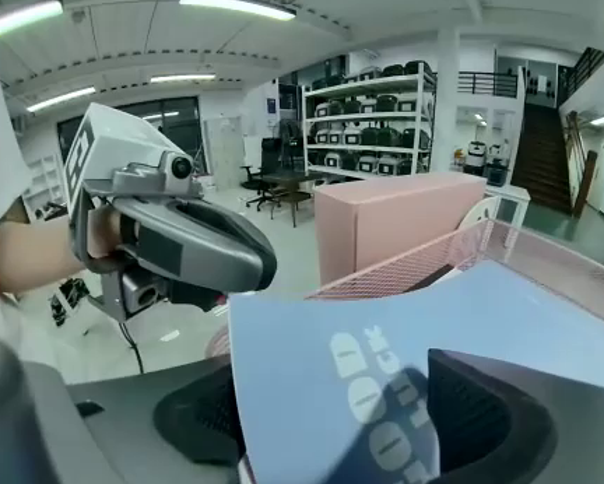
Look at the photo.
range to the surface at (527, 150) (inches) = 106.0
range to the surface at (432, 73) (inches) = 77.5
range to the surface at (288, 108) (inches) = 261.1
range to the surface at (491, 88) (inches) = 164.9
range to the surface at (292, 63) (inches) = 151.3
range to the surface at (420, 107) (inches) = 77.8
